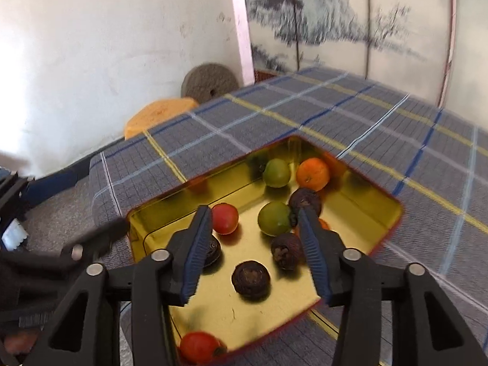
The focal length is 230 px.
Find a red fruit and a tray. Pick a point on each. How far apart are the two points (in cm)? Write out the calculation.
Red fruit: pixel (226, 216), depth ≈ 23.0 cm
Tray: pixel (359, 209), depth ≈ 24.5 cm
Offset across the image ≈ 15.2 cm
Depth offset = 24.5 − 23.0 = 1.5 cm
Total distance = √(offset across the image² + depth offset²) = √(15.2² + 1.5²) = 15.3 cm
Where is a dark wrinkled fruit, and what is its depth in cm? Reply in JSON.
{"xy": [251, 280], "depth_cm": 17.5}
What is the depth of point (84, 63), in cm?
109.9
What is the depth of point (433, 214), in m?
0.22
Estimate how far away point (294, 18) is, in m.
1.24
